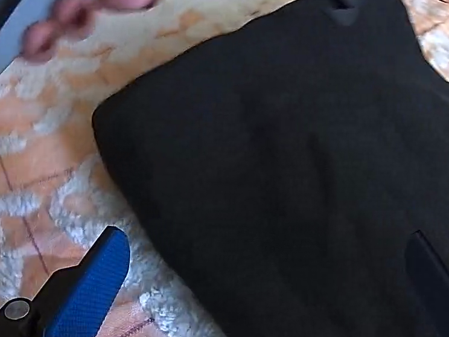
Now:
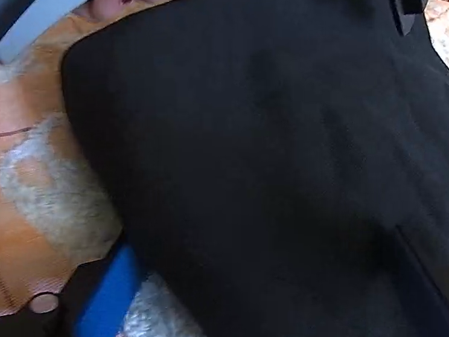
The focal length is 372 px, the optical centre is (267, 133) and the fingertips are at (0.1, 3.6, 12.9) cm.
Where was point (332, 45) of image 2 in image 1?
[317, 77]
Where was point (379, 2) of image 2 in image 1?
[359, 23]
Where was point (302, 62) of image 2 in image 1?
[286, 95]
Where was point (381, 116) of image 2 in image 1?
[360, 136]
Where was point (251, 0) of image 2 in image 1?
[241, 49]
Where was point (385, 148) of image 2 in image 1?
[363, 166]
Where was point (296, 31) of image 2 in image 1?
[282, 70]
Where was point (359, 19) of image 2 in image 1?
[341, 43]
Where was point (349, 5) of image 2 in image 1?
[332, 37]
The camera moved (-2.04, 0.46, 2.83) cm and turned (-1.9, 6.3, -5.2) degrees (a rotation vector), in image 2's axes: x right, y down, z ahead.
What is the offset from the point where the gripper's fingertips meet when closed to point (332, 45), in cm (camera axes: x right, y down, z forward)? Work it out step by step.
In image 1: (317, 77)
Lens distortion: small
Corrected for the turn = (317, 77) rotated by (1.9, -6.3, 5.2) degrees = (281, 68)
Shift in x = 281 - 332 = -51 px
Pixels from centre = 281 - 267 = 14 px
Depth = (focal length · move right - pixels from centre · move ahead) / shift = (372 · (-2.04) - 14 · 2.83) / (-51) = (-758.88 - 39.62) / (-51) = -798.5 / (-51) = 15.7 cm
Right of the camera ≈ 2.9 cm
Down from the camera ≈ -3.8 cm
Offset = (right, down, depth) - fingertips = (2.9, -3.8, 15.7) - (0.1, 3.6, 12.9) = (2.8, -7.4, 2.8) cm
If I closed now, would that point be between the fingertips? no
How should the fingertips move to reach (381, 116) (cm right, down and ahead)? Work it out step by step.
In image 1: (360, 136)
Lens distortion: small
Corrected for the turn = (360, 136) rotated by (1.9, -6.3, 5.2) degrees = (317, 130)
Shift in x = 317 - 381 = -64 px
Pixels from centre = 317 - 267 = 50 px
Depth = (focal length · move right - pixels from centre · move ahead) / shift = (372 · (-2.04) - 50 · 2.83) / (-64) = (-758.88 - 141.5) / (-64) = -900.38 / (-64) = 14.1 cm
Right of the camera ≈ 4.5 cm
Down from the camera ≈ -0.7 cm
Offset = (right, down, depth) - fingertips = (4.5, -0.7, 14.1) - (0.1, 3.6, 12.9) = (4.4, -4.3, 1.2) cm
If I closed now, would that point be between the fingertips? no
